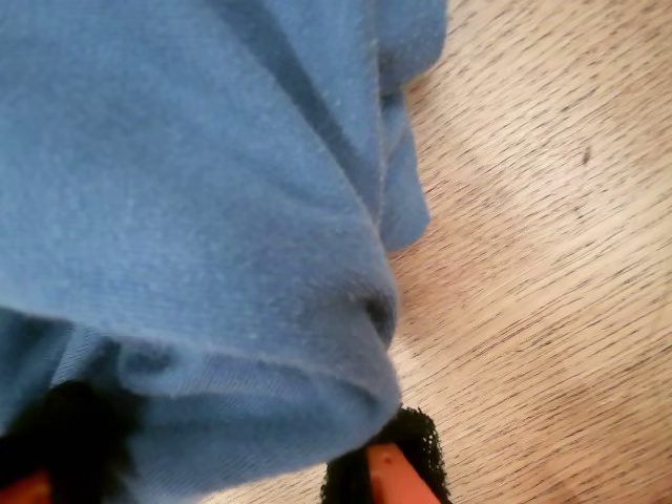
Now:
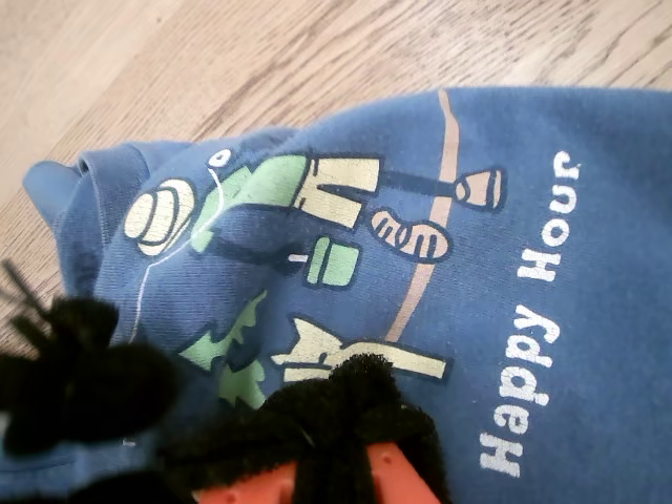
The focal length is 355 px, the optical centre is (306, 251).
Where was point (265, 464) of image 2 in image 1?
on the gripper
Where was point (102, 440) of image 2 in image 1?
on the gripper
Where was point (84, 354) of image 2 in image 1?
on the gripper
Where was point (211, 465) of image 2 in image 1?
on the gripper
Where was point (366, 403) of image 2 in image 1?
on the gripper
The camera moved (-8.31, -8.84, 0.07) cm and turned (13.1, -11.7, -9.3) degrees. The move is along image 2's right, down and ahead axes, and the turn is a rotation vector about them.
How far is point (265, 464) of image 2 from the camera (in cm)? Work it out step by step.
Match in image 1: it moves with the camera, so can't triangulate
Depth ≈ 6.5 cm
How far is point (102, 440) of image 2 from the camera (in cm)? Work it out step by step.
Match in image 1: it moves with the camera, so can't triangulate
Depth ≈ 7.1 cm
